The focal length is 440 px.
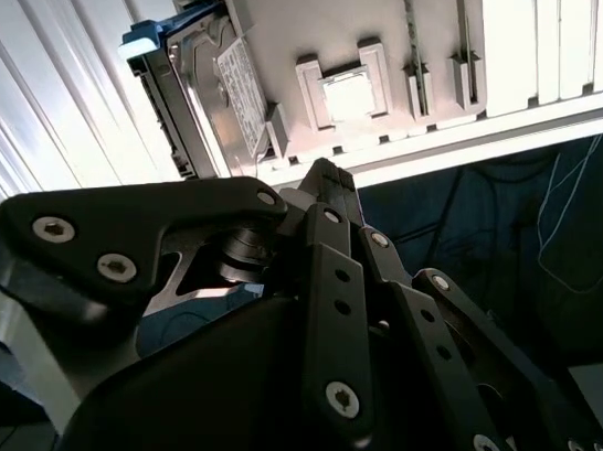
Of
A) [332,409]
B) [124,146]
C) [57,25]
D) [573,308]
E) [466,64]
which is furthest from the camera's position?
[573,308]

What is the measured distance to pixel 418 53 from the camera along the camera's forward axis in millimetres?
298

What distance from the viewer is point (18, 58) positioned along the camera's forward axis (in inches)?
13.58

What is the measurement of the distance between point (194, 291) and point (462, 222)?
1.341 m

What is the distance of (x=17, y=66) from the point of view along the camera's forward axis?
13.71 inches

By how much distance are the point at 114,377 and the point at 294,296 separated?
4.3 cm

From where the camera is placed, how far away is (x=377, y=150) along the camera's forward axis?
37.6 centimetres

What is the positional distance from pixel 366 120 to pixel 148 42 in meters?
0.206

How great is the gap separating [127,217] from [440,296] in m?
0.076

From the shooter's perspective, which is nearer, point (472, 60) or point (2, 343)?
point (2, 343)

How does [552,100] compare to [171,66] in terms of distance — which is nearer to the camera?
[171,66]

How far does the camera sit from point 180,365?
6.9 cm

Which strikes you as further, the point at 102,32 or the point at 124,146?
the point at 124,146

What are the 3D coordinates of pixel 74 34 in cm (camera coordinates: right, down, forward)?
(-17.5, -14.8, 33.3)

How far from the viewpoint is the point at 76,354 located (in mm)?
70

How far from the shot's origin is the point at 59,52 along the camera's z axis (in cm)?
34.1

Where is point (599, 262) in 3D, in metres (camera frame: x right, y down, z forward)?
(0.965, 0.122, 1.407)

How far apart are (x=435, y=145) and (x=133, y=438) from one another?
0.355 meters

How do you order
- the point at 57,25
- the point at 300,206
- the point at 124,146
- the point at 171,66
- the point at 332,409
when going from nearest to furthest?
the point at 332,409 < the point at 300,206 < the point at 171,66 < the point at 57,25 < the point at 124,146

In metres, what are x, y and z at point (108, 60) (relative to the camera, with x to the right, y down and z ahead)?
(-0.153, -0.131, 0.342)

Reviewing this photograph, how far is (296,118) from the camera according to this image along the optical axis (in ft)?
1.159

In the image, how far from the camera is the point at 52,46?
1.110ft

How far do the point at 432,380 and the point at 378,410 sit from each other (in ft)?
0.036
